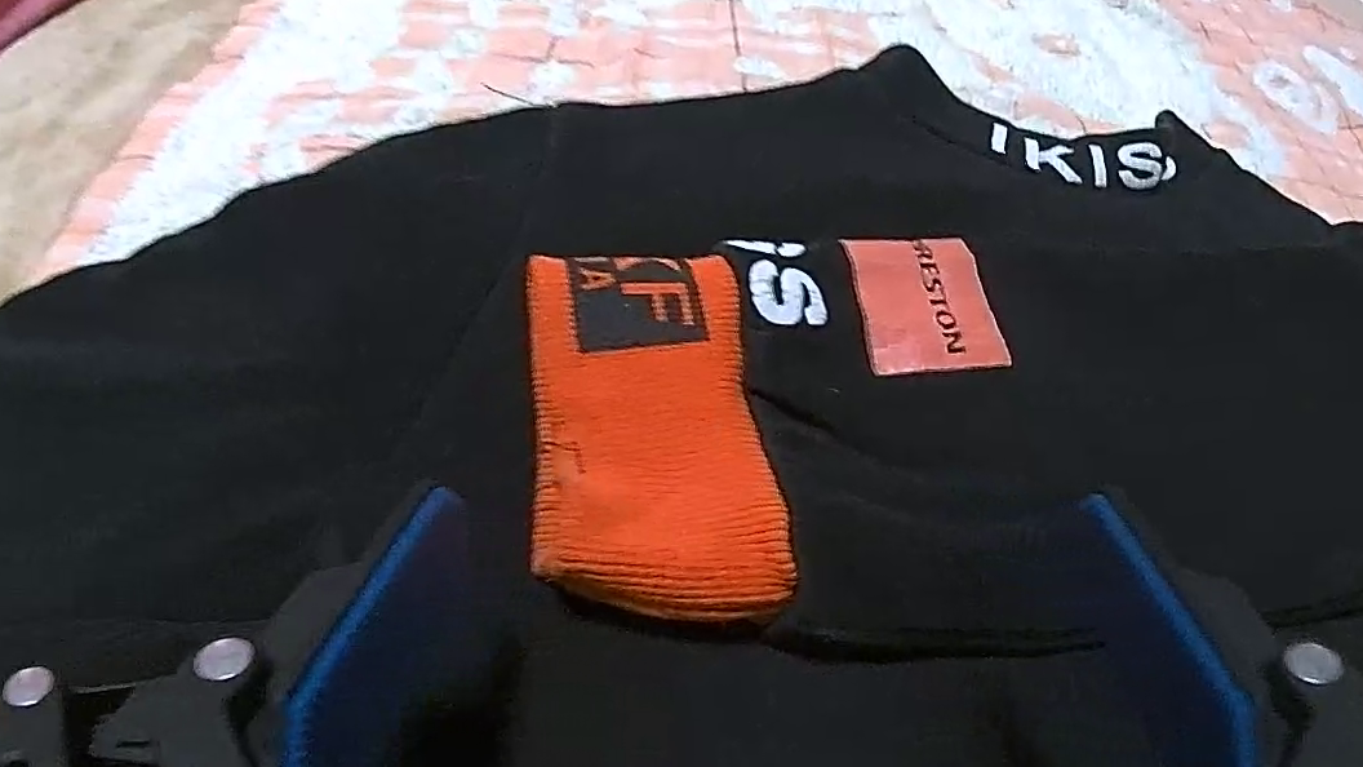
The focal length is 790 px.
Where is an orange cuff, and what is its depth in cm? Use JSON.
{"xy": [655, 464], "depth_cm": 16.4}
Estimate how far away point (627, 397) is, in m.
0.173
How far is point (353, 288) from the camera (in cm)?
18.2
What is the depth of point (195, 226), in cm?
19.3
